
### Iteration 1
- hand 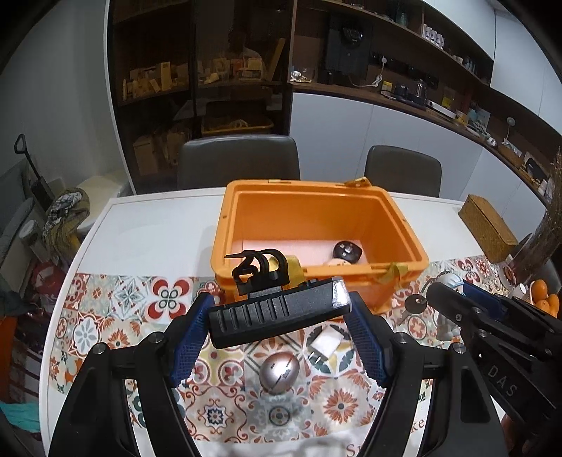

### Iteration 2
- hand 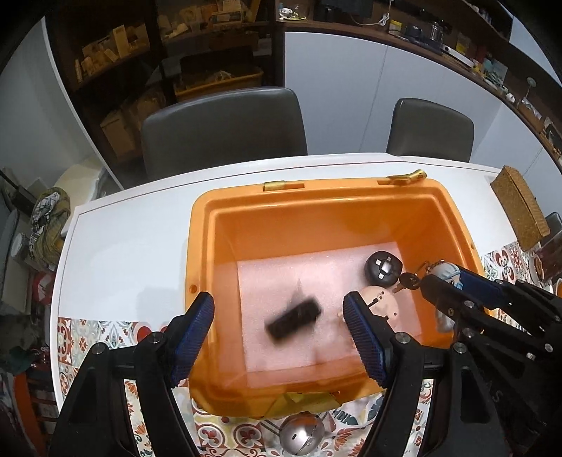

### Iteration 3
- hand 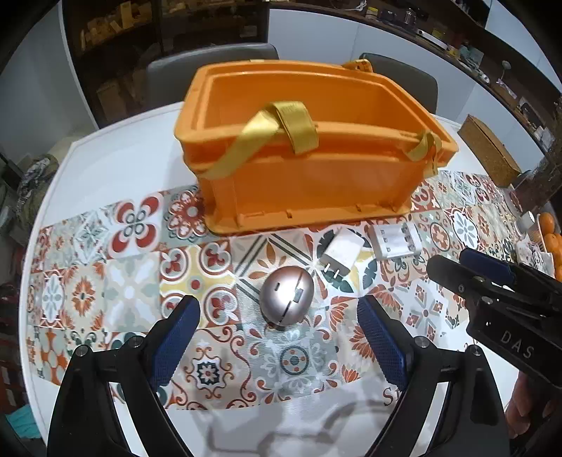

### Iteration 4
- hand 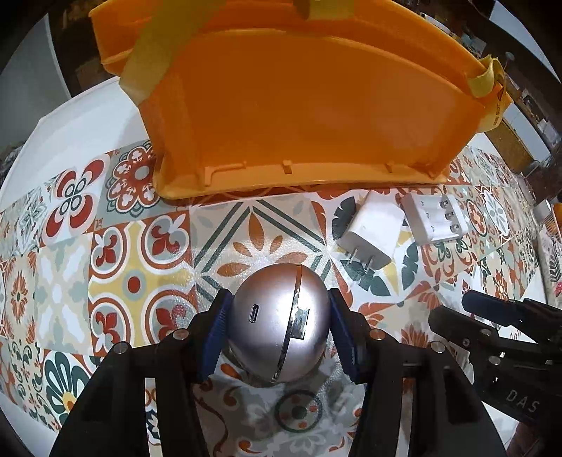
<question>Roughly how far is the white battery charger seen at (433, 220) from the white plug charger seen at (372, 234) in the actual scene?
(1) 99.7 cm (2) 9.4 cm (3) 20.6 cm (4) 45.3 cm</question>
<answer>(2)</answer>
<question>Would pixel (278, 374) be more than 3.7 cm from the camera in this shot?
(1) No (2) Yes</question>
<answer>(2)</answer>
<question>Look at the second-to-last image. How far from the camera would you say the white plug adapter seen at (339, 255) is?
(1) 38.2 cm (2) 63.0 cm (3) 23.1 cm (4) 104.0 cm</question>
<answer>(3)</answer>
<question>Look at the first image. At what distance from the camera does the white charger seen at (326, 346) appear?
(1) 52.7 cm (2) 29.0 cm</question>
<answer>(2)</answer>
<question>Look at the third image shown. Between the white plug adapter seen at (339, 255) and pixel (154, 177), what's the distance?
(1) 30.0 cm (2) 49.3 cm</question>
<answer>(1)</answer>
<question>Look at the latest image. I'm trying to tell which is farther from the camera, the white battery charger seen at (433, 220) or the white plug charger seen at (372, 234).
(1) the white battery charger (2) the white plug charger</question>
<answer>(1)</answer>
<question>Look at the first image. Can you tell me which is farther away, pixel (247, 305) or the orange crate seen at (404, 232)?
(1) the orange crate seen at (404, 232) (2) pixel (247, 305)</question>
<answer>(1)</answer>
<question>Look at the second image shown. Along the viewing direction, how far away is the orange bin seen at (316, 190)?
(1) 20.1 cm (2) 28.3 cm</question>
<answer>(1)</answer>
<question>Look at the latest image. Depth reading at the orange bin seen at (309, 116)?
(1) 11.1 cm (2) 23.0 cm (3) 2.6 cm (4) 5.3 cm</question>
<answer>(1)</answer>
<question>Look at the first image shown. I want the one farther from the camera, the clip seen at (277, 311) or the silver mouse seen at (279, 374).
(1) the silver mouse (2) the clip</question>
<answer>(1)</answer>
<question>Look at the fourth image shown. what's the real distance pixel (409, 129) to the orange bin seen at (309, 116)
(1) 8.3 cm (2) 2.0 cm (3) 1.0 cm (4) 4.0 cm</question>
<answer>(1)</answer>
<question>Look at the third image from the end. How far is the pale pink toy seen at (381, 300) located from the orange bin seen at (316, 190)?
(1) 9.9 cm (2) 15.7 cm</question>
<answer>(2)</answer>
